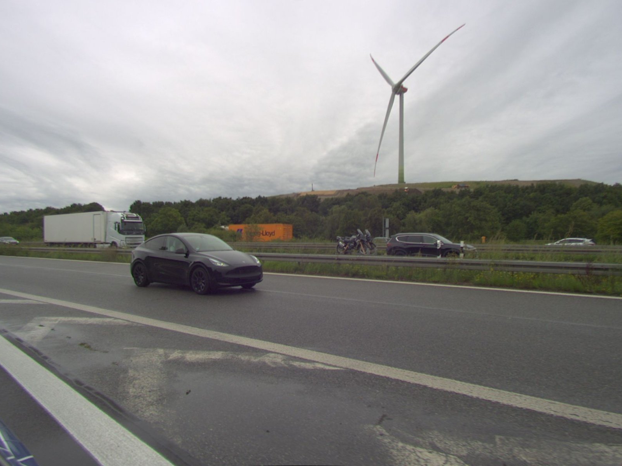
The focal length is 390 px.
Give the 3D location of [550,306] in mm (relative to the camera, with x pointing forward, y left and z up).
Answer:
(7969, -4841, -1439)

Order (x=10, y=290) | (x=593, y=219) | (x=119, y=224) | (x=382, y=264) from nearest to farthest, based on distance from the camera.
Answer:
(x=10, y=290)
(x=382, y=264)
(x=119, y=224)
(x=593, y=219)

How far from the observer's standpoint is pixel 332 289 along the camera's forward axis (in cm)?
1039

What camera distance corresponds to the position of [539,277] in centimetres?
1085

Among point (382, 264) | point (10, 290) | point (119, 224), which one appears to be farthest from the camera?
point (119, 224)

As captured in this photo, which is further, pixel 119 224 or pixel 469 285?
pixel 119 224

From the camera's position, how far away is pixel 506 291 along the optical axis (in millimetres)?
10044

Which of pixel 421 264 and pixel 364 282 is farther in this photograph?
pixel 421 264

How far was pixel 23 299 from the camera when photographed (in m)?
8.96

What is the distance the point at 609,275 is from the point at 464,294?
158 inches

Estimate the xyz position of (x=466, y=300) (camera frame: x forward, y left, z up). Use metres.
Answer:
(8.74, -3.46, -1.46)

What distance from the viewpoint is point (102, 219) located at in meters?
37.2

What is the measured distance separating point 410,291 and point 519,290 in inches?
111

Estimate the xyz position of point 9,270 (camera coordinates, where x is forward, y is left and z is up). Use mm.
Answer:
(17479, 13866, -1658)

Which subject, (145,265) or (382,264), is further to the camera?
(382,264)

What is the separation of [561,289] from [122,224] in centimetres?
3859

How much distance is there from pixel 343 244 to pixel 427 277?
12106mm

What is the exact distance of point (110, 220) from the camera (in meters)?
36.9

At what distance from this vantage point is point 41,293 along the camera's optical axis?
1002cm

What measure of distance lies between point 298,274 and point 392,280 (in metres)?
3.67

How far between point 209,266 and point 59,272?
28.5 ft

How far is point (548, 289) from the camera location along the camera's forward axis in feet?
33.7

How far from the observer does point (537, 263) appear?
11.1 metres
